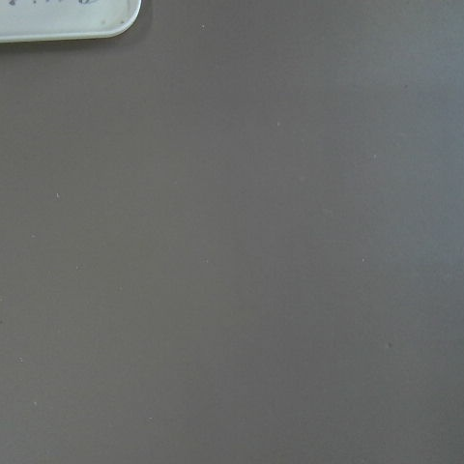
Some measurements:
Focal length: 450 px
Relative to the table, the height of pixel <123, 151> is 0 cm.
